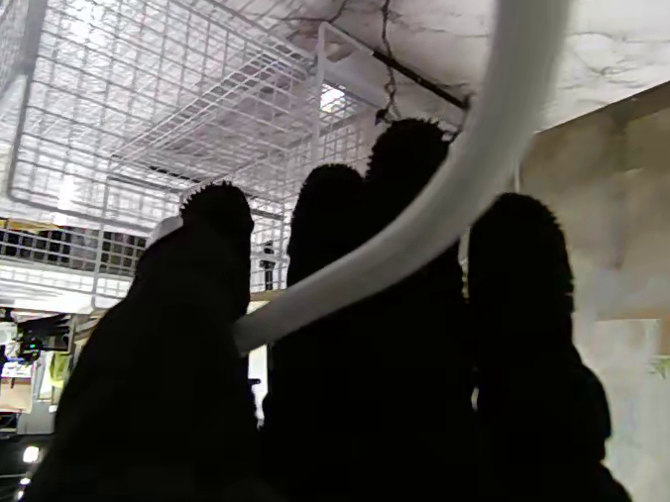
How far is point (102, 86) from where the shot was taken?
44.5 centimetres

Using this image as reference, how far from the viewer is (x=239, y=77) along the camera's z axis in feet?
1.399

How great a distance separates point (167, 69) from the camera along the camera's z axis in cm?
41.7

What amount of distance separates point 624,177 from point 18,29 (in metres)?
0.642

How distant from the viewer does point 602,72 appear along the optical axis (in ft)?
1.355

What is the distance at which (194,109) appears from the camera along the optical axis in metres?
0.481

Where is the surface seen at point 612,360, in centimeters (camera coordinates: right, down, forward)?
(30.4, 12.0, 61.4)

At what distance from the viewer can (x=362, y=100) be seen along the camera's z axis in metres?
0.399

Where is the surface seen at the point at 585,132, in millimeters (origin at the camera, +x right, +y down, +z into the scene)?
(327, -157, 724)

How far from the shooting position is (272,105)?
0.460 m

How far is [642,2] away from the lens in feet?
1.093

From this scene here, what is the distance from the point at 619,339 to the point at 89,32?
1.957 ft

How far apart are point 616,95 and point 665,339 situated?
0.275m

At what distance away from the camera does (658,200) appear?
0.618 meters

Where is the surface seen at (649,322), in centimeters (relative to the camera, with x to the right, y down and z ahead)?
(33.2, 7.5, 59.0)

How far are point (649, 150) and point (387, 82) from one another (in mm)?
397

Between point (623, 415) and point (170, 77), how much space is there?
0.559 meters

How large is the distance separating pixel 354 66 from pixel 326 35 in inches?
1.53
